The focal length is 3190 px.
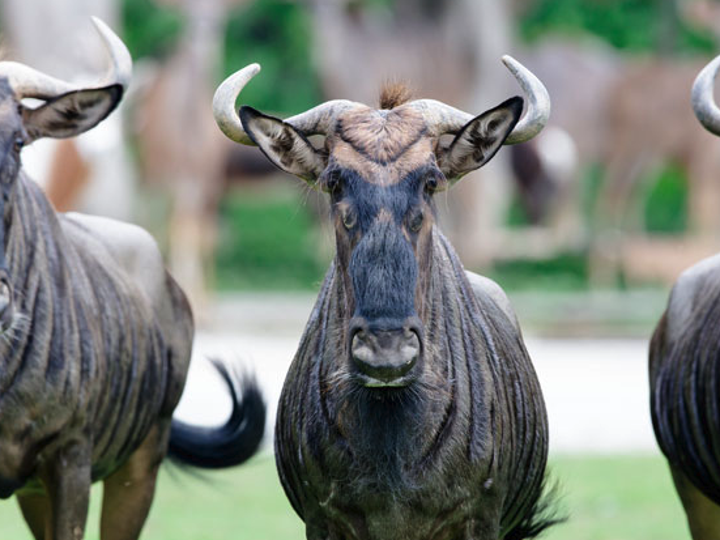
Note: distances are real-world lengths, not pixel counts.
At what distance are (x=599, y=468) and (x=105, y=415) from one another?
1155 cm

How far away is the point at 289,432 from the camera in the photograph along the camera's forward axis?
13.5 meters

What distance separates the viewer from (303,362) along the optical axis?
13530mm

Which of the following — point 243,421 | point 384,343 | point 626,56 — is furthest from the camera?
point 626,56

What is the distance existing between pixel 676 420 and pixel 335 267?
3232 millimetres

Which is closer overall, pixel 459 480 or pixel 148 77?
pixel 459 480

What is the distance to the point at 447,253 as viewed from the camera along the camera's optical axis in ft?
45.2

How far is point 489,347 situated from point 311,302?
28528 mm

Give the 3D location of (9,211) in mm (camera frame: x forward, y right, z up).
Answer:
(14024, -1541, 259)

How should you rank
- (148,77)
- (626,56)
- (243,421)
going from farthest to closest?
(626,56), (148,77), (243,421)

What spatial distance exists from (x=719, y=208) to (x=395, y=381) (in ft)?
112

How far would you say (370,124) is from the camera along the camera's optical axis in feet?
41.7

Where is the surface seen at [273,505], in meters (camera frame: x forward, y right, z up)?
(24.22, -0.65, -1.79)

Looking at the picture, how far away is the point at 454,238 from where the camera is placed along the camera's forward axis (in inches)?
1794

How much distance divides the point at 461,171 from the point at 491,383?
37.3 inches

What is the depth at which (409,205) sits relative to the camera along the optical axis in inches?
484

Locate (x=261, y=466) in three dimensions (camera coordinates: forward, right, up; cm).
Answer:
(2871, -88, -177)

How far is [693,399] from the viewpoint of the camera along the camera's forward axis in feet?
50.8

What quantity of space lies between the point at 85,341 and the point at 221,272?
1444 inches

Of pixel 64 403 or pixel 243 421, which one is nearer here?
pixel 64 403

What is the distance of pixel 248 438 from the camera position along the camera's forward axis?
59.7 ft

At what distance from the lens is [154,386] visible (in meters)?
16.5

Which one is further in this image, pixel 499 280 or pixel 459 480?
pixel 499 280
